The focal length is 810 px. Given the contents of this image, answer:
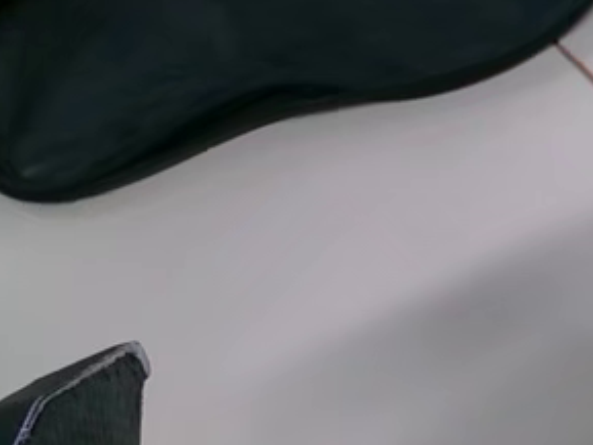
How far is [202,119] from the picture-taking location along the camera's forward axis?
26.8 cm

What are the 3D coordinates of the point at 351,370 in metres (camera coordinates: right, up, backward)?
(0.014, -0.039, -0.209)

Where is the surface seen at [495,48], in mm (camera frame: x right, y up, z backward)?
(67, 59, -277)

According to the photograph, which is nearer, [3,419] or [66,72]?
[3,419]

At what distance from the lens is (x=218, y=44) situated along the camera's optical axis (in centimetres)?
28.8

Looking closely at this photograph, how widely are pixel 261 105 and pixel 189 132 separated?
0.025m

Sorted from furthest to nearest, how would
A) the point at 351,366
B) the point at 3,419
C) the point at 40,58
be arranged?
the point at 40,58, the point at 351,366, the point at 3,419

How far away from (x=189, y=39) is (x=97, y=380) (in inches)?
8.57

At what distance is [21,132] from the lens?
0.272 meters

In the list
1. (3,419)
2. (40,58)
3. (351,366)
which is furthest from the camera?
(40,58)

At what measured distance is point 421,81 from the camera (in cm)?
27.0

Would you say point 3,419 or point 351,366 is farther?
point 351,366

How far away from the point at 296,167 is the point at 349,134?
0.022 meters

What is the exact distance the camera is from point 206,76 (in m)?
0.279

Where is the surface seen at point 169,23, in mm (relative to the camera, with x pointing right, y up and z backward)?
(-45, 70, -295)

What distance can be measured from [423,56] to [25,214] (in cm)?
13.9

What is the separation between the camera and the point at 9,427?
0.240 ft

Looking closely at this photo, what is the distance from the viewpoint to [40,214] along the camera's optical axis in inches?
9.77

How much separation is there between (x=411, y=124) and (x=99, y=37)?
114mm

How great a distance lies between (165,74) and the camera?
11.04 inches

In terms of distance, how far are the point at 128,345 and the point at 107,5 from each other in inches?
8.89

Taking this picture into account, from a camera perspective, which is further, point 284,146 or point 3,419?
point 284,146

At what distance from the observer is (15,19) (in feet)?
0.988
